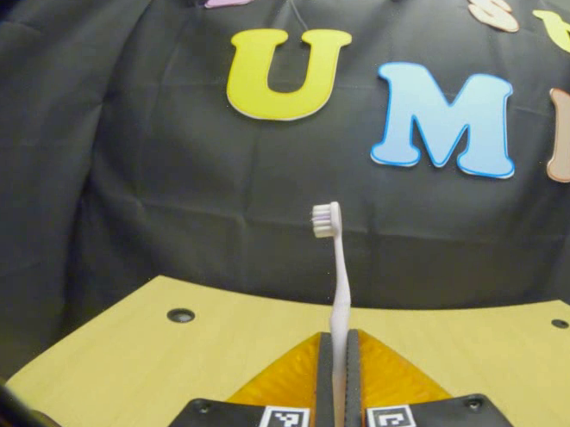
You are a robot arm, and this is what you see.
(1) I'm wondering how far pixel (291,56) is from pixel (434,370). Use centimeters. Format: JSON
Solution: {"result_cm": 92.4}
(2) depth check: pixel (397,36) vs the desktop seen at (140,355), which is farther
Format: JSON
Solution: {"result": "pixel (397,36)"}
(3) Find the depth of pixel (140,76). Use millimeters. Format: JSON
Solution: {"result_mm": 797}
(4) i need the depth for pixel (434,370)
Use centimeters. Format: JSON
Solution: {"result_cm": 34.7}
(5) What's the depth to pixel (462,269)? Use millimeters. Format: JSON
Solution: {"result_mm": 617}
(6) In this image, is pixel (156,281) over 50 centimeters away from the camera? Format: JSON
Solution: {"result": true}
